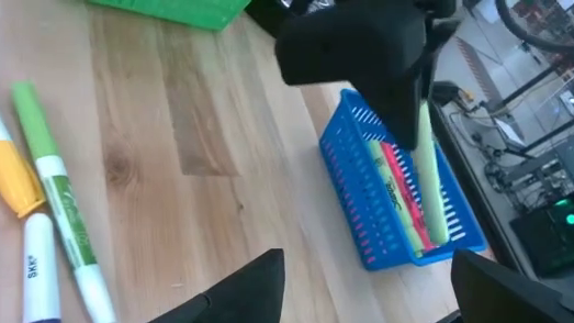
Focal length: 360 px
What's the along-axis gap between the gripper tips and the pale green marker at (49, 164)?
a) 3 cm b) 7 cm c) 15 cm
b) 7 cm
The pale green marker at (49, 164) sideways from the fingers: how far?
a) 15 cm left b) 15 cm right
a) 15 cm left
